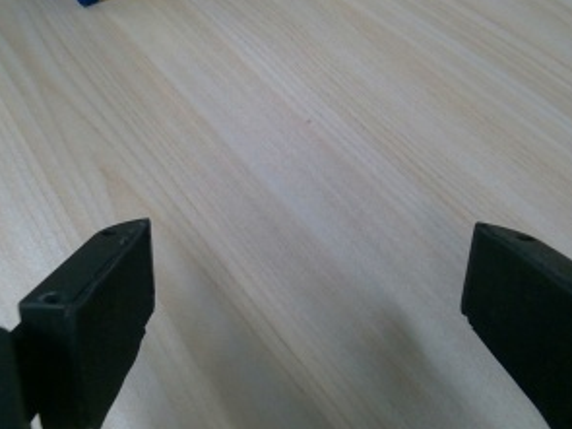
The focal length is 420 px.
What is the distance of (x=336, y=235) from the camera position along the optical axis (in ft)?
0.442

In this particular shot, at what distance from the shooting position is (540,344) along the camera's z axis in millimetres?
76

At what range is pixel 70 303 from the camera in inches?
2.40

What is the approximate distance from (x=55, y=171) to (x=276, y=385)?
10.1 cm

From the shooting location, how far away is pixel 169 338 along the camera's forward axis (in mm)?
120

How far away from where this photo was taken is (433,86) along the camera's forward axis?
16.1 cm

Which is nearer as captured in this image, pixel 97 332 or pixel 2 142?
pixel 97 332

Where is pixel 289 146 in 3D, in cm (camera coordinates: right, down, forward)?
(0.1, -2.4, 14.8)

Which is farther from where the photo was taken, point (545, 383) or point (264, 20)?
point (264, 20)

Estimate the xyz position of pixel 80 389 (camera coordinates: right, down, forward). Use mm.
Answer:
(-31, 27, 63)

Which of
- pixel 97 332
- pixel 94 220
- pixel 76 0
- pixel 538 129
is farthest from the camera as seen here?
pixel 76 0

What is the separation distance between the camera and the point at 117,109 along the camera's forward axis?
0.152m

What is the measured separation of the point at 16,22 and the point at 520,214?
0.207 m

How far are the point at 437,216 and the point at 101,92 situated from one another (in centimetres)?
12.8

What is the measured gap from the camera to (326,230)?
0.135m

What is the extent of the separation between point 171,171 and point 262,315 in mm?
58

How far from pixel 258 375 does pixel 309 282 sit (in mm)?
30

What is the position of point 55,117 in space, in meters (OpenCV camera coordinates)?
(-0.085, -0.036, 0.150)

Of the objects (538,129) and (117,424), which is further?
(538,129)

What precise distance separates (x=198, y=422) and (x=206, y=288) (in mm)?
36

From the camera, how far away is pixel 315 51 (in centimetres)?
16.6

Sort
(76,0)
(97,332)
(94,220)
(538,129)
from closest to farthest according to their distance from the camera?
(97,332) → (94,220) → (538,129) → (76,0)

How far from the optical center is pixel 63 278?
0.222 feet
